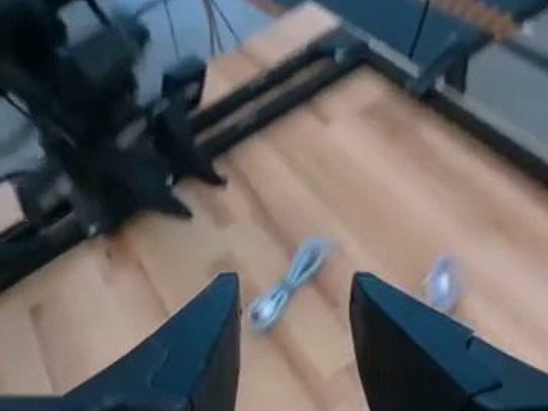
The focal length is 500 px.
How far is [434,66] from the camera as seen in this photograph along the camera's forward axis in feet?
2.024

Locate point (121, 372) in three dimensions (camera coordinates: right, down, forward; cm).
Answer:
(-2.0, 2.1, 6.3)

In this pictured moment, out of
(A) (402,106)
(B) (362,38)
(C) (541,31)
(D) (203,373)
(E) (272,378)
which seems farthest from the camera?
(C) (541,31)

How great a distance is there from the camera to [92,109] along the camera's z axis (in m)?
0.363

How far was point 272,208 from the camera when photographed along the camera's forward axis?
0.574m

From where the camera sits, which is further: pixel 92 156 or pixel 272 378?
pixel 272 378

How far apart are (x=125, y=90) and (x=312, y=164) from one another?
0.285m

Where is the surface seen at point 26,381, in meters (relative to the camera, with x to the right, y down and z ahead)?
(-0.258, 0.183, 0.502)

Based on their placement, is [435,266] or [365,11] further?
[365,11]

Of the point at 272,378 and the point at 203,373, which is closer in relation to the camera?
the point at 203,373

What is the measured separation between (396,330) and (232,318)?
27mm

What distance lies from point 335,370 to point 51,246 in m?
0.365

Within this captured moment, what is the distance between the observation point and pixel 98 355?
0.504 m

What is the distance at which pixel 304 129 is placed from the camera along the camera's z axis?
25.23 inches

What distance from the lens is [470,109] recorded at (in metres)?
0.590

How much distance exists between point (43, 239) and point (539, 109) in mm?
1752

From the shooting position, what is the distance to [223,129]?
26.11 inches

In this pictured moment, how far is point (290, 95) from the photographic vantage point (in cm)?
67.0

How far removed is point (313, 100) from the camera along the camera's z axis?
26.33 inches

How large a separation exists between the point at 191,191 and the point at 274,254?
0.145 m

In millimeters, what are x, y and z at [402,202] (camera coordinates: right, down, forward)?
(139, -3, 546)

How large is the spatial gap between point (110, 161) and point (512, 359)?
1.159 ft

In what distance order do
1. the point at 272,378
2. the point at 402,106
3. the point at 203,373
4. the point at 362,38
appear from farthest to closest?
the point at 362,38
the point at 402,106
the point at 272,378
the point at 203,373
